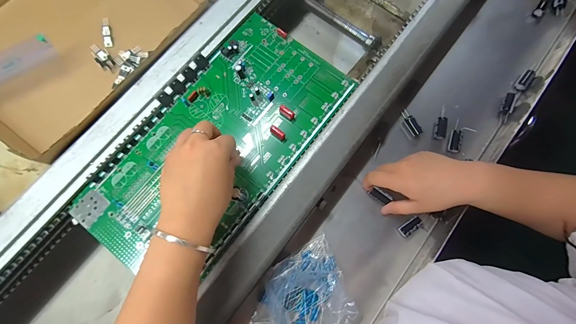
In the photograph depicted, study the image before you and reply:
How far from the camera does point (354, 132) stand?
36.0 cm

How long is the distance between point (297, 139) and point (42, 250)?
14.24 inches

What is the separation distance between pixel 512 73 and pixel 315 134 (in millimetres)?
353

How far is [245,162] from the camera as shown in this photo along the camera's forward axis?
36.4 cm

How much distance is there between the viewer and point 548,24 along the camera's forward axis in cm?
45.1

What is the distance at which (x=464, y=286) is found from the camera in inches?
10.01

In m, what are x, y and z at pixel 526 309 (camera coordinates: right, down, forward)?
(0.180, 0.112, 0.209)

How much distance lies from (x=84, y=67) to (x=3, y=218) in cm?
22.3

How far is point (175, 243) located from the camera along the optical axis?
237mm

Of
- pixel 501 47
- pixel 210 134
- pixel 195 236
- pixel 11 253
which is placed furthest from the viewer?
pixel 501 47

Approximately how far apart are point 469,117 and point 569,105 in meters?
1.61

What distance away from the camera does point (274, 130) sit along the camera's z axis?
36.2 centimetres

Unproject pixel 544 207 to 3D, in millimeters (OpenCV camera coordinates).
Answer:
(295, 52, 315)

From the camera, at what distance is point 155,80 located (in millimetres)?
379

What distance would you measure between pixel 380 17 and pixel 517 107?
28.3 centimetres

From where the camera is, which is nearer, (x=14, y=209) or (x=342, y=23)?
(x=14, y=209)

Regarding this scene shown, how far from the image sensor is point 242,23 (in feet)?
1.33

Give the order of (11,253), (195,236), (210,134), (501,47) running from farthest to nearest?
(501,47)
(11,253)
(210,134)
(195,236)

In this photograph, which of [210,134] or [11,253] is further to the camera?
[11,253]

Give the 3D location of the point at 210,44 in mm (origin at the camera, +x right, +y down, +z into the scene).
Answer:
(-108, -163, 391)

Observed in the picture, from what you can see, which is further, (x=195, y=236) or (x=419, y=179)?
(x=419, y=179)

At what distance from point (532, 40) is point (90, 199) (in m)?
0.70

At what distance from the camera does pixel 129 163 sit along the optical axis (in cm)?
36.9
